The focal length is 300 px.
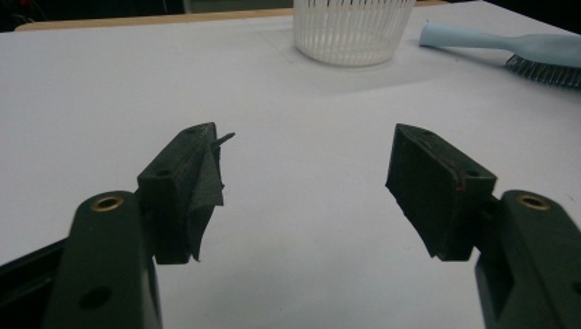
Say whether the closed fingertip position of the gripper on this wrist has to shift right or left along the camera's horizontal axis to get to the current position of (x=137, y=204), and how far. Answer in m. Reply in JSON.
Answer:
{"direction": "left", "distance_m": 0.043}

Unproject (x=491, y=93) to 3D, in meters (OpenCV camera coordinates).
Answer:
(0.214, -0.076, 0.315)

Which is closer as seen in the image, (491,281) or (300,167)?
(491,281)

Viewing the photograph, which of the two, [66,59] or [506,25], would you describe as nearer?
[66,59]

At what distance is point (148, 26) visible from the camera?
0.372m

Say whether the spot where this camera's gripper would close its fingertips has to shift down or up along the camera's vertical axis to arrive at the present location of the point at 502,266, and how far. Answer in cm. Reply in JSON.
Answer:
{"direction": "down", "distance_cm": 2.8}

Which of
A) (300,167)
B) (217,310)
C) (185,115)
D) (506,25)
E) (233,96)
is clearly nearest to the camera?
(217,310)

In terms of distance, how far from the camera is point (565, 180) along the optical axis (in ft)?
0.721

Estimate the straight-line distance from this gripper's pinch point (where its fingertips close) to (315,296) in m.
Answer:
0.074

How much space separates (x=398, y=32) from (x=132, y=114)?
0.926ft

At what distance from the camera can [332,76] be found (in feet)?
1.025

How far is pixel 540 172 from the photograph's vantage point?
0.224 metres

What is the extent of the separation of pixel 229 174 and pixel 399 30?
10.21 inches

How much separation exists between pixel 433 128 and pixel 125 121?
0.820 ft

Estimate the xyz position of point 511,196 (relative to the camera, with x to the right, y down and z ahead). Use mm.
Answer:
(55, 8, 74)

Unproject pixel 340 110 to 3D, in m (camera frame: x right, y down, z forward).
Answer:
(0.044, -0.048, 0.263)

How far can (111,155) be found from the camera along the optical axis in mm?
195

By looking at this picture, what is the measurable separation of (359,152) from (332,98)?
0.261 ft

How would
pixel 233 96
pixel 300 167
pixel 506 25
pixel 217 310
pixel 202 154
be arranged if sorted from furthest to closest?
1. pixel 506 25
2. pixel 233 96
3. pixel 300 167
4. pixel 217 310
5. pixel 202 154

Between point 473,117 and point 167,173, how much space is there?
288mm

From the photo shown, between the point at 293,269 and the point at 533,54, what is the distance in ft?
1.210

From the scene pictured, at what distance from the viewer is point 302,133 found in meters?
0.232

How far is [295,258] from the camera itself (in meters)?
0.153

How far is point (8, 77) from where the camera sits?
0.835 feet

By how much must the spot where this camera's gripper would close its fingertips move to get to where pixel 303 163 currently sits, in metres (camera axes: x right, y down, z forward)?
(0.004, 0.004, 0.098)

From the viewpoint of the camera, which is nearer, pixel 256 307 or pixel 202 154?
pixel 202 154

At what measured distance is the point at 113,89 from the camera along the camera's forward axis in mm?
255
